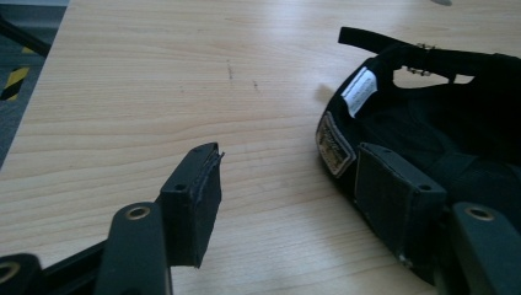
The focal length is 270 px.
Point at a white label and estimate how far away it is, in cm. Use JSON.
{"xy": [359, 91], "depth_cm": 16.1}
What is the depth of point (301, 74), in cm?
25.4
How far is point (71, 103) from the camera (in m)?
0.188
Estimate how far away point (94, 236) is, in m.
0.137
